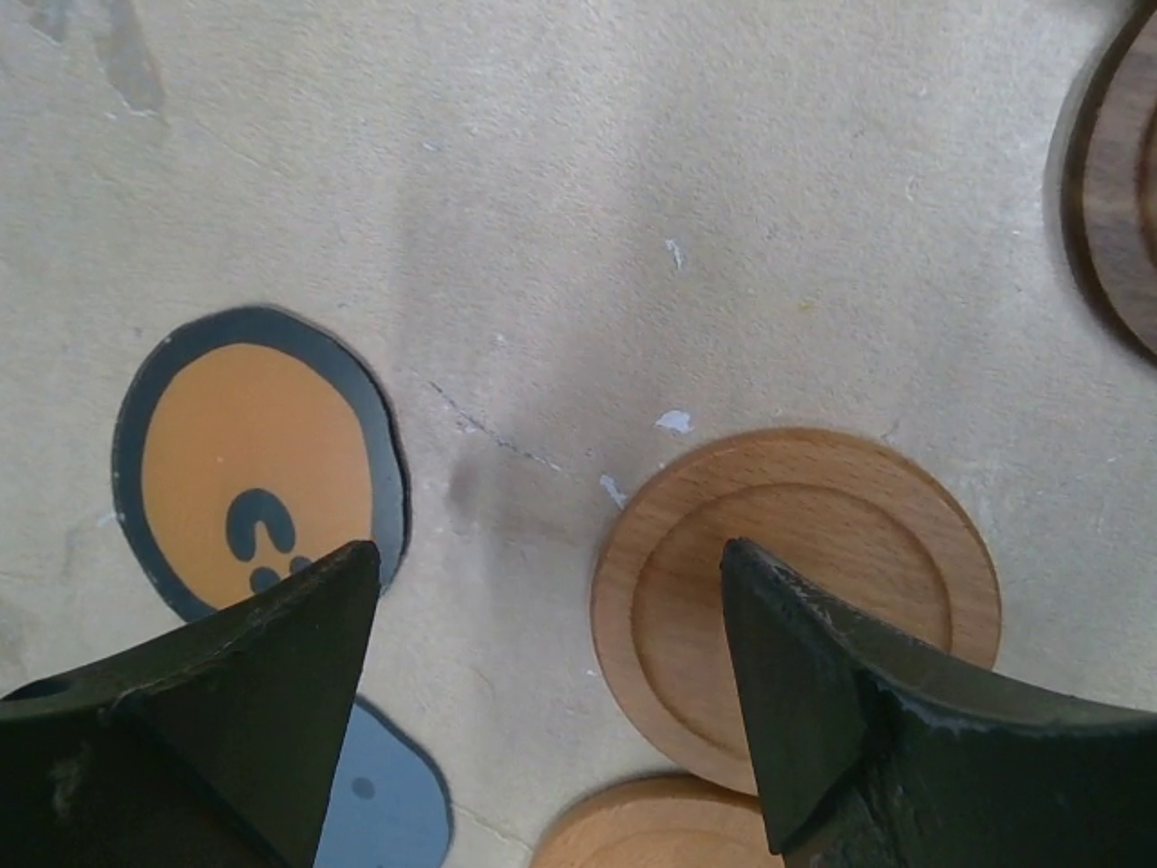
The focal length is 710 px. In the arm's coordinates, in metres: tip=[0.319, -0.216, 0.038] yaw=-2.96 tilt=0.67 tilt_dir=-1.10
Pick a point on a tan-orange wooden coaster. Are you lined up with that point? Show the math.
Tan-orange wooden coaster: at (825, 498)
Spot straight below the gripper: (572, 526)
Offset right in the image ≈ 0.057 m
Offset up in the image ≈ 0.011 m
Image right, in the arm's axes = (cos(yaw), sin(yaw)) = (cos(-2.96), sin(-2.96)) = (-0.984, -0.181)
Image up, in the arm's axes = (-sin(yaw), cos(yaw)) = (0.181, -0.984)
Move = offset right × image right + offset up × image up = 0.057 × (-0.984, -0.181) + 0.011 × (0.181, -0.984) = (-0.054, -0.021) m
Target = tip + move = (0.319, -0.216) + (-0.054, -0.021) = (0.265, -0.237) m
Distance to move = √((-0.054)² + (-0.021)²) = 0.058 m
Lined up (within 0.02 m)? 0.058 ≥ 0.02, so no
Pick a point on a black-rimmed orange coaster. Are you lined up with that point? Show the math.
Black-rimmed orange coaster: at (259, 460)
Spot straight below the gripper: (572, 526)
Offset right in the image ≈ -0.081 m
Offset up in the image ≈ 0.013 m
Image right, in the arm's axes = (cos(yaw), sin(yaw)) = (cos(-2.96), sin(-2.96)) = (-0.984, -0.181)
Image up, in the arm's axes = (-sin(yaw), cos(yaw)) = (0.181, -0.984)
Move = offset right × image right + offset up × image up = -0.081 × (-0.984, -0.181) + 0.013 × (0.181, -0.984) = (0.082, 0.002) m
Target = tip + move = (0.319, -0.216) + (0.082, 0.002) = (0.401, -0.214) m
Distance to move = √(0.082² + 0.002²) = 0.082 m
Lined up (within 0.02 m)? 0.082 ≥ 0.02, so no
